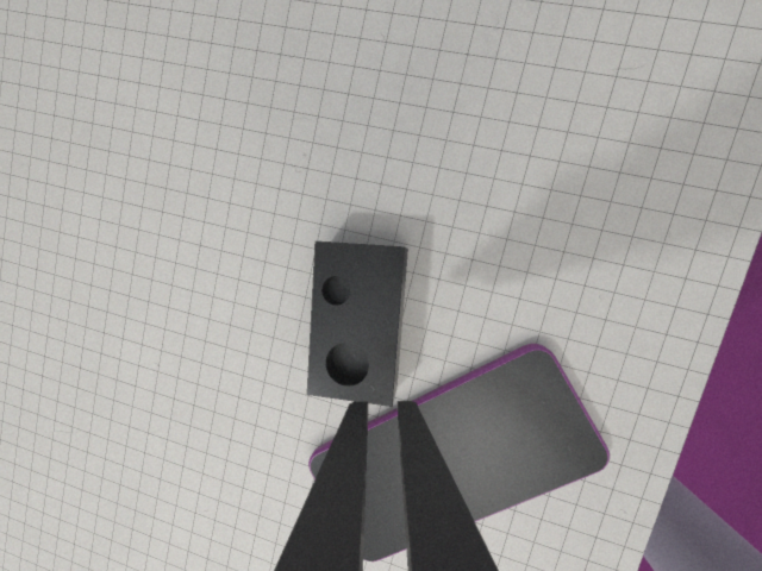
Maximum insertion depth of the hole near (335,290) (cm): 1.0
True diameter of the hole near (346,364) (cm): 2.4
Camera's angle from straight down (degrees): 10
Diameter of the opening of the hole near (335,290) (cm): 1.5
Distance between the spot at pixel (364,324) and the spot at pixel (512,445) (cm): 10.6
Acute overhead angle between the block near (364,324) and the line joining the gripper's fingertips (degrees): 85
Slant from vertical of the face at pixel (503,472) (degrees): 90
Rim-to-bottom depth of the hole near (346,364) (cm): 1.3
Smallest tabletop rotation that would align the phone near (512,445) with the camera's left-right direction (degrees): 30
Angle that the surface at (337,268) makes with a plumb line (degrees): 90
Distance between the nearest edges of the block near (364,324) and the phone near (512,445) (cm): 1.0
